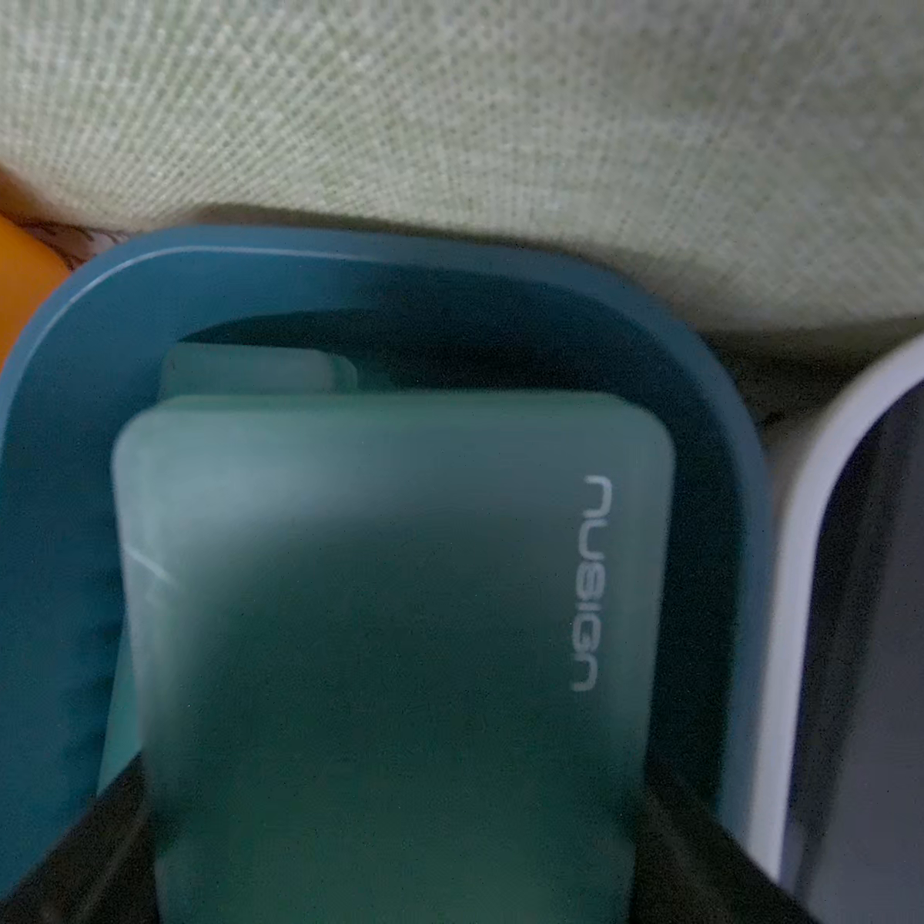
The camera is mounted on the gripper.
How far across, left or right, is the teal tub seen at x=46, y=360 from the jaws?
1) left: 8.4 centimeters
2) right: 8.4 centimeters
1
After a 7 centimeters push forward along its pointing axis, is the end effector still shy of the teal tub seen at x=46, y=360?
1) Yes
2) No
2
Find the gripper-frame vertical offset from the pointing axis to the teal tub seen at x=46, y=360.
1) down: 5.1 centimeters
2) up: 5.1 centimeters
2
